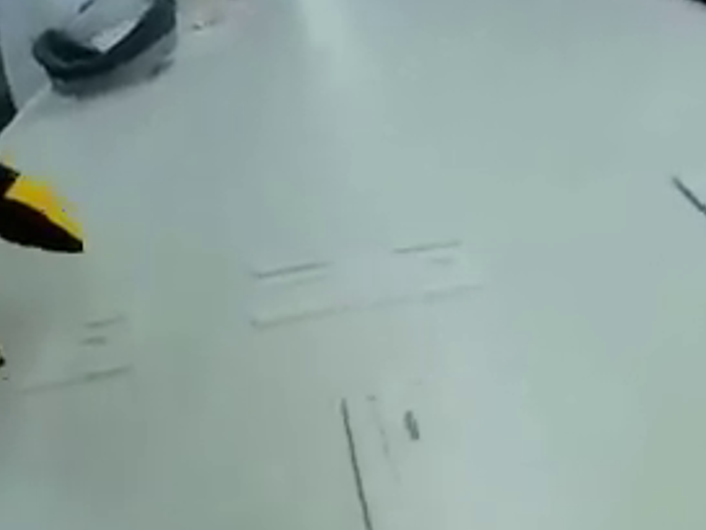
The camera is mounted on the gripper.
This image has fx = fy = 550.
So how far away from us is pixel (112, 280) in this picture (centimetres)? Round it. 26
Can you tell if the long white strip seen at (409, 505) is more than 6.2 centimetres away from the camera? Yes
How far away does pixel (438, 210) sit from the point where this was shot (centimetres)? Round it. 28
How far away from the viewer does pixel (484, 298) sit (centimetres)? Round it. 22
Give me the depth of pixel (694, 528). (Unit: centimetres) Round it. 13
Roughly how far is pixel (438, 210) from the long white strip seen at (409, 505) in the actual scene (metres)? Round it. 0.16
